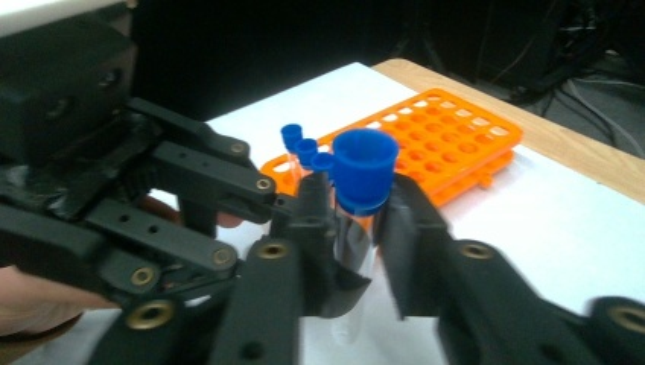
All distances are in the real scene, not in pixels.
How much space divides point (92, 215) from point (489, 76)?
1622 mm

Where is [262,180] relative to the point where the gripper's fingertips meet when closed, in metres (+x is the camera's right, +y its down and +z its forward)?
(-0.032, -0.007, 0.017)

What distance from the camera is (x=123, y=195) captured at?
0.398 ft

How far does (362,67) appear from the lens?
563 millimetres

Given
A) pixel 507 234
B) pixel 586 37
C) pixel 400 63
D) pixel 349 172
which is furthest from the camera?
pixel 586 37

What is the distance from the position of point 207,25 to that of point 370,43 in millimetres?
781

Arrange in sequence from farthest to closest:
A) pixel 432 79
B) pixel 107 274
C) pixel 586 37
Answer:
pixel 586 37 > pixel 432 79 > pixel 107 274

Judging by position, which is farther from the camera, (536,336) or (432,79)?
(432,79)

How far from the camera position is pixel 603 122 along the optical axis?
4.494 feet

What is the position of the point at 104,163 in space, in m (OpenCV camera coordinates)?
(-0.075, -0.006, 0.113)

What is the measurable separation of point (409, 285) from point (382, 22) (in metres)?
1.585

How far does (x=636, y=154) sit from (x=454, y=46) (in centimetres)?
79.2

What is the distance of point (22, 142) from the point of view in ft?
0.309

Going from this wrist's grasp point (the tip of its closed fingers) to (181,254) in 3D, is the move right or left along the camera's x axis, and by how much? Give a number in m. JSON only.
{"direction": "left", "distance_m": 0.051}

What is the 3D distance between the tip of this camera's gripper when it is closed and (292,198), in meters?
0.031

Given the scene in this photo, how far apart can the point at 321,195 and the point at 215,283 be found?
0.147 feet

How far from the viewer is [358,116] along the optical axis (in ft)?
1.506

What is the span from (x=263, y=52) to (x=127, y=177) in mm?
1057

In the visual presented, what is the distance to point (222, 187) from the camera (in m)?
0.127

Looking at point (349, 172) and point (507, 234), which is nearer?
point (349, 172)

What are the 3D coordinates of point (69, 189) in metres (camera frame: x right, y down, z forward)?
(-0.079, 0.002, 0.102)

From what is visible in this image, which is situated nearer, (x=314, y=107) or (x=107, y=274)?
(x=107, y=274)

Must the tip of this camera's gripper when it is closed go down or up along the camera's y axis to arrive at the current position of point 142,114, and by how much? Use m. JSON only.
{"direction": "up", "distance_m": 0.034}

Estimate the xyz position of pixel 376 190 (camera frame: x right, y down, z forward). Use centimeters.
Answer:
(1.2, 0.2, 7.2)

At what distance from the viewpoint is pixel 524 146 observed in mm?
377

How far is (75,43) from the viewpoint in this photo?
0.099 m

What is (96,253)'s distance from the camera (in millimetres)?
92
